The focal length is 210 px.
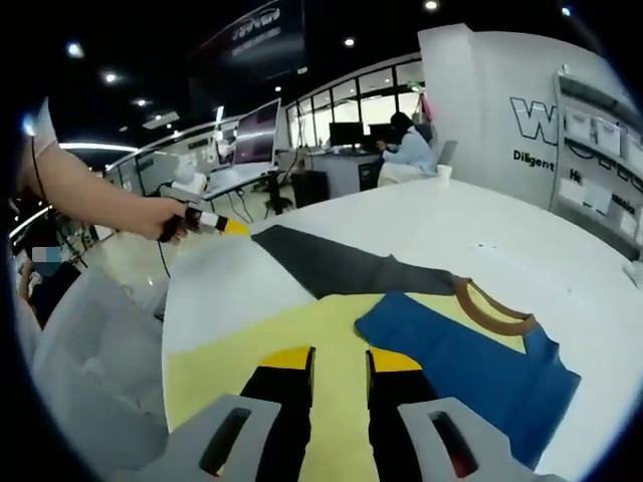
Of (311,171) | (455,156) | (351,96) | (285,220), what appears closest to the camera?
(285,220)

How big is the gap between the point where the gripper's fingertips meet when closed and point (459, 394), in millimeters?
137

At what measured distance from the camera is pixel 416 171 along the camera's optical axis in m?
1.778

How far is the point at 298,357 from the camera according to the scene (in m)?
0.092

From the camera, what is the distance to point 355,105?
152.76 inches

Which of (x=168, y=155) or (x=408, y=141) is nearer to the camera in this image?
(x=408, y=141)

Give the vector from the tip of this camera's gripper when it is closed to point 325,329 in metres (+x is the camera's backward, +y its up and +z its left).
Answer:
(-0.115, -0.039, 0.021)

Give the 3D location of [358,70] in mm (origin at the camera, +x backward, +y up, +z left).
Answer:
(-3133, 3655, -510)

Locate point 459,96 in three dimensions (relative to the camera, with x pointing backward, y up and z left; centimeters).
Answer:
(-162.2, 176.5, -144.5)

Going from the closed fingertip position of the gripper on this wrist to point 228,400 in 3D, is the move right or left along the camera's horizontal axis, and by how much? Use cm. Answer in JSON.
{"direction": "left", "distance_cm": 4.8}

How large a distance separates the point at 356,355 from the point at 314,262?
0.200m

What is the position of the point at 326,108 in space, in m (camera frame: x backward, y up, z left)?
(-4.656, 3.714, 0.179)

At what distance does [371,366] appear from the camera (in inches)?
3.34

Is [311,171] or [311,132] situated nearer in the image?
[311,171]

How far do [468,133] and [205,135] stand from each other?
21.676 feet

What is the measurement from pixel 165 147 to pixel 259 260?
7.094 metres

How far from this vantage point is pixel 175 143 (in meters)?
4.511

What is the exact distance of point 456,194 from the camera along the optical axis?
0.685 metres

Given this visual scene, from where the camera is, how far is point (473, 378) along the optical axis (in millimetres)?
152

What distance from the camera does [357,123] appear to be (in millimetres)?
2654

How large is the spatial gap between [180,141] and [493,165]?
24.316 feet

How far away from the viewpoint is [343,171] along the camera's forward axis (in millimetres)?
2285

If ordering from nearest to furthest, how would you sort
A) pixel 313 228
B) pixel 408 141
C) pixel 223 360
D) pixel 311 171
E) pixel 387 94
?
pixel 223 360
pixel 313 228
pixel 408 141
pixel 311 171
pixel 387 94

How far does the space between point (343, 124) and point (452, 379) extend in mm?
3068

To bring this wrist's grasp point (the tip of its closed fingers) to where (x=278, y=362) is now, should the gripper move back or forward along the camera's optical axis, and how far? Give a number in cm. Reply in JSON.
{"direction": "back", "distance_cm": 4.0}

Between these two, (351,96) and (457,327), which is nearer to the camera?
(457,327)

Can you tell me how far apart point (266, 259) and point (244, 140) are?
618mm
